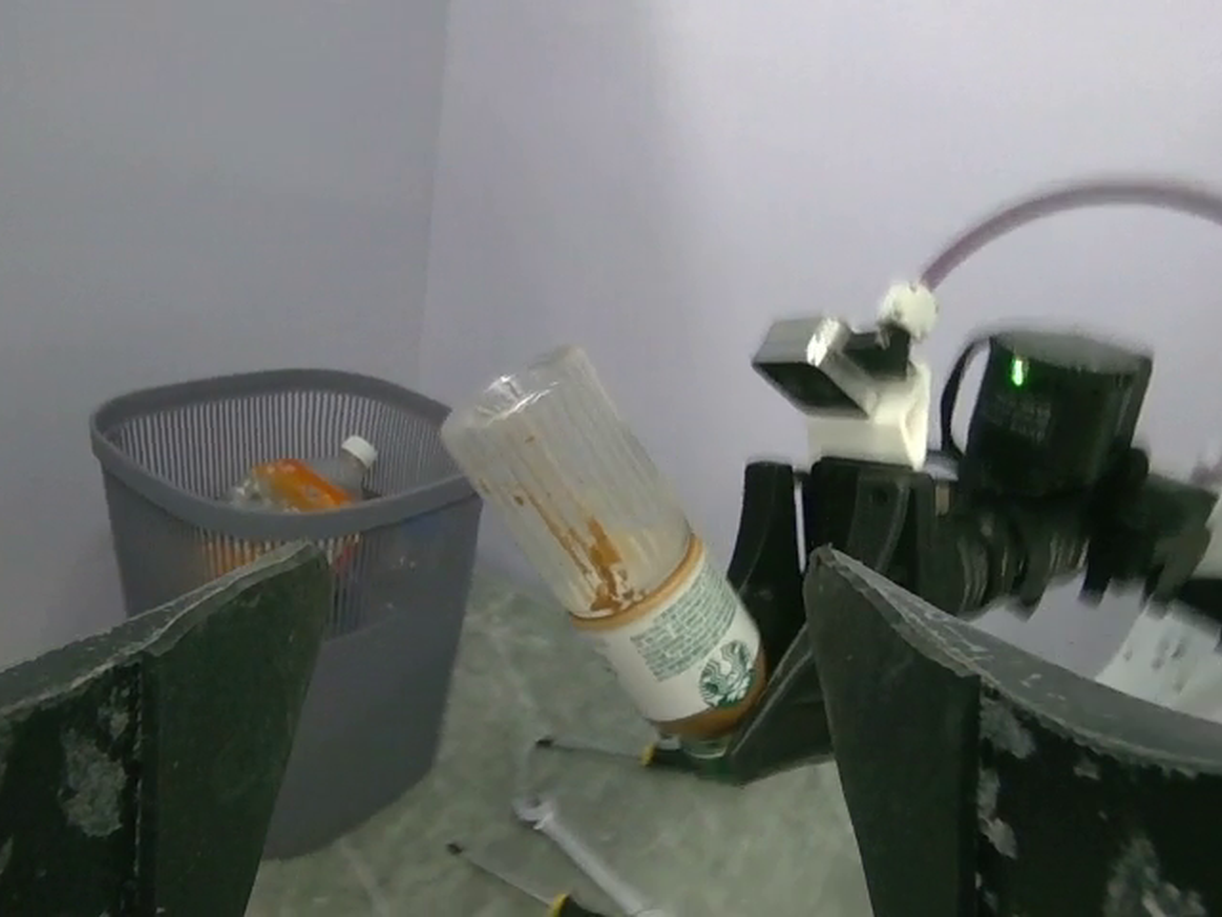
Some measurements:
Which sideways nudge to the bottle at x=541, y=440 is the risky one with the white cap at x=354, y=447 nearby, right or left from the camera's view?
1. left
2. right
1
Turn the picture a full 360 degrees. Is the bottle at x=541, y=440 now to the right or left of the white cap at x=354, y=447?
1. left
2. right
2
